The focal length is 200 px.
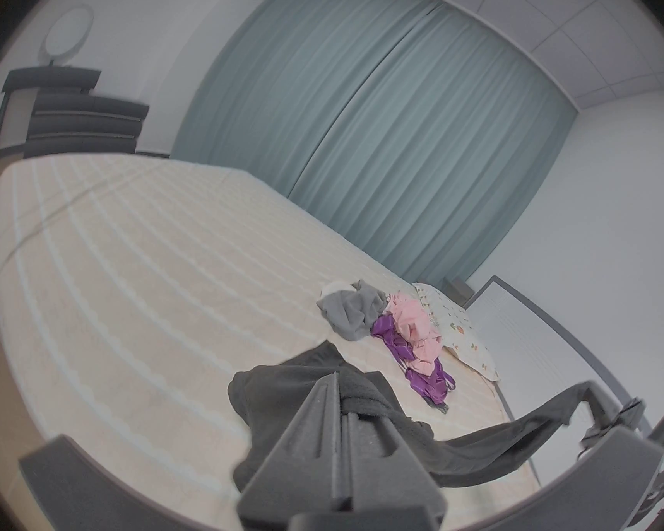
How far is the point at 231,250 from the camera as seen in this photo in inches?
19.89

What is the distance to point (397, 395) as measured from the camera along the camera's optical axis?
39.7 centimetres

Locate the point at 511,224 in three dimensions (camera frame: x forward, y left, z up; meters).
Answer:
(1.336, -1.538, 0.378)

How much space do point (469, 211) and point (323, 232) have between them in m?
1.22

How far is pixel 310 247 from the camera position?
84.5 cm

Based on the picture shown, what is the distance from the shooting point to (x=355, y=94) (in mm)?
1318

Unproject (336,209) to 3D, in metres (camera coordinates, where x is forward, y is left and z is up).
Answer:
(1.628, -0.035, 0.463)

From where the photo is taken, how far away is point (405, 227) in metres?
1.55

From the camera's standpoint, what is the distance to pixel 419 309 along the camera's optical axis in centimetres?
54.7

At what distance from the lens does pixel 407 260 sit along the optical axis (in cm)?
163.5

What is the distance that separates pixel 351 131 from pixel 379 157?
12.17 inches

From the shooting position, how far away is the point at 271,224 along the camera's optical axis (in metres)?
0.81

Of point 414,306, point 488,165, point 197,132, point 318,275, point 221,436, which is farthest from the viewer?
point 197,132

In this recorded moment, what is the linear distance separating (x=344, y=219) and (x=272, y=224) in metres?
0.92

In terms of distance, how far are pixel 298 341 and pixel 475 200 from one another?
1.72m

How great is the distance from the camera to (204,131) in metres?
1.65

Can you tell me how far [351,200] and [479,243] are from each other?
1157 mm

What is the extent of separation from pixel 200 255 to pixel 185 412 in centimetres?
33.8

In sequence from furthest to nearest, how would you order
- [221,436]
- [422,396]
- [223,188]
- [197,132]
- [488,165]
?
[197,132] > [488,165] > [223,188] > [422,396] > [221,436]

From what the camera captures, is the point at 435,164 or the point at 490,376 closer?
the point at 490,376

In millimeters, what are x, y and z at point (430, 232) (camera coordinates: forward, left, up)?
(1526, -798, 277)

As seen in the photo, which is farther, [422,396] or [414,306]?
[414,306]

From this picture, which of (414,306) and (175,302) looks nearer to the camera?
(175,302)
